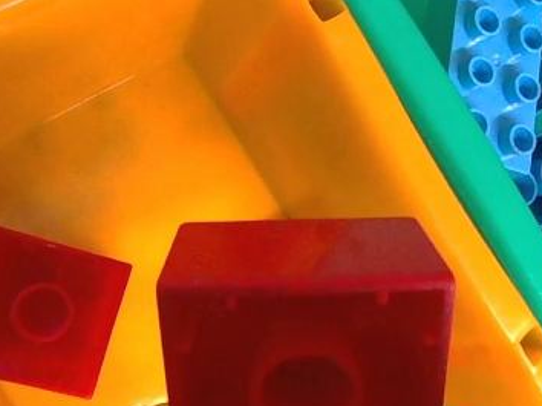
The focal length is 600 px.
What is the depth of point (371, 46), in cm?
12.9
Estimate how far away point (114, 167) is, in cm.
18.2
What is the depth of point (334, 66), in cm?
12.6
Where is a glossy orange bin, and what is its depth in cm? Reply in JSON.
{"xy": [156, 69], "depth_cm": 18.9}
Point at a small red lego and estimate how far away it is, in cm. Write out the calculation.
Position in the image: (40, 307)
Opposite edges: (17, 382), (57, 243)
Apparent size = √((57 − 17)² + (382 − 243)²) = 145 px
Actual size ≈ 3.1 cm
Depth = focal length × actual size ÷ apparent size = 600 × 3.1 ÷ 145 = 12.8 cm
